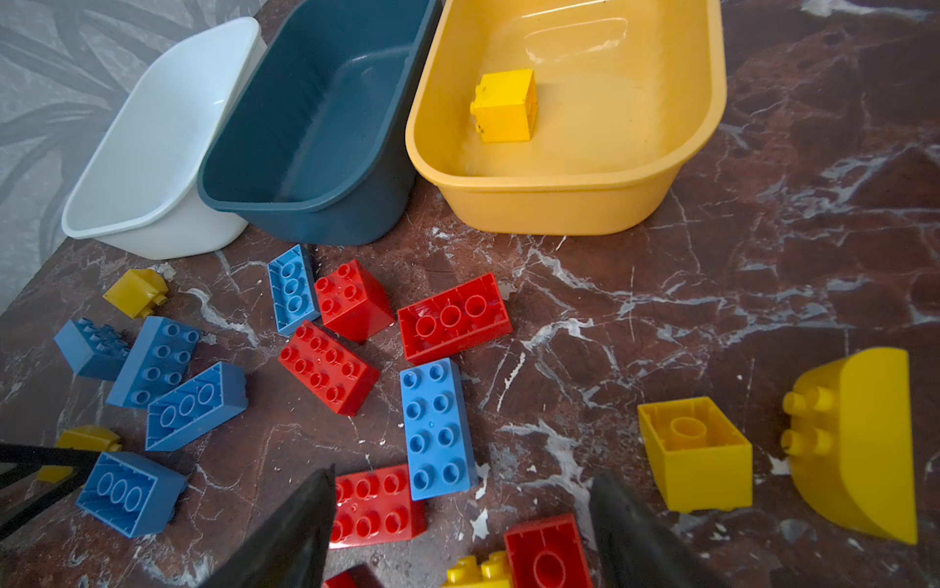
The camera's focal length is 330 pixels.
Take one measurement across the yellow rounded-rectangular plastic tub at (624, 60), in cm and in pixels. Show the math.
Real size ≈ 15.9 cm
Edge pixels: (409, 117), (720, 117)
Size in the image = 720 − 409 = 311 px
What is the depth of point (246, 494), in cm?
21.6
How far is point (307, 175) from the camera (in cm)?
31.6
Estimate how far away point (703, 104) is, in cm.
16.0
